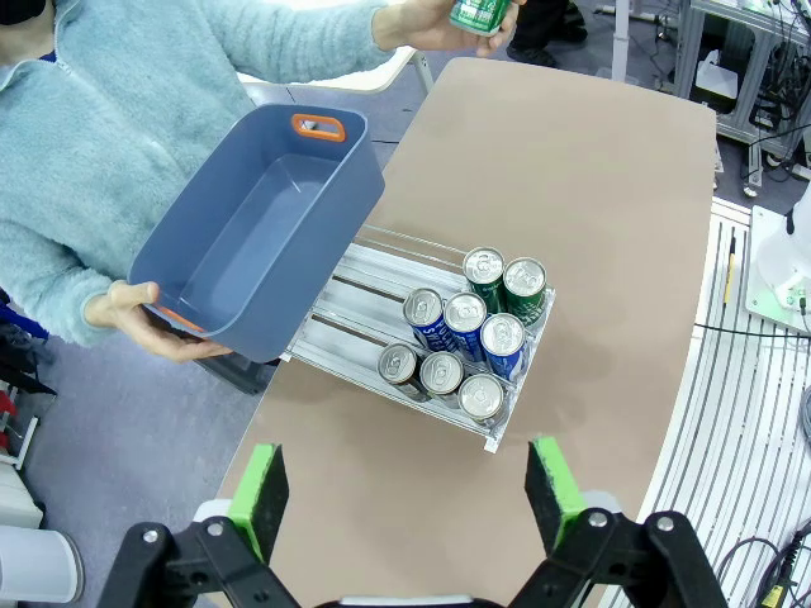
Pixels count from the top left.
How wide must the gripper open to fit around the blue can at (502,329)? Answer in a sentence.
Answer: A gripper closing on the blue can at (502,329) needs an opening of about 46 mm.
